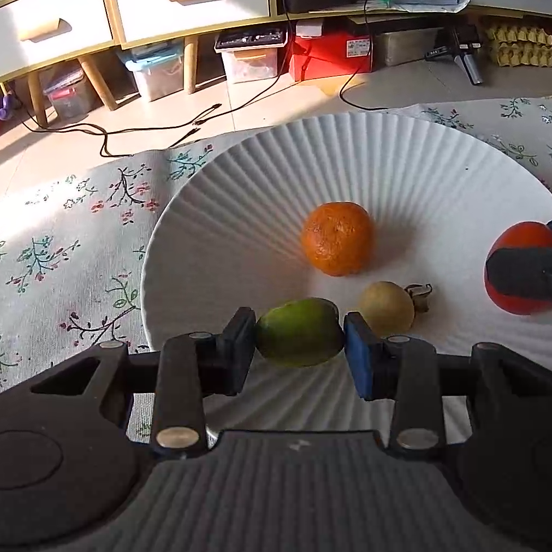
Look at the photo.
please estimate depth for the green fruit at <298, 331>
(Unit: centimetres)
13.8 centimetres

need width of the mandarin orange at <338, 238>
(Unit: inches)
1.4 inches

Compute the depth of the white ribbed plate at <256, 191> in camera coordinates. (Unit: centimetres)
22.1 centimetres

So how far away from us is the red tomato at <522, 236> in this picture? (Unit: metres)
0.147 metres

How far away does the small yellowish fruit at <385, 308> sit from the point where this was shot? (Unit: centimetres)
17.1 centimetres

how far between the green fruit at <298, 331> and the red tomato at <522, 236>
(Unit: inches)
3.8 inches

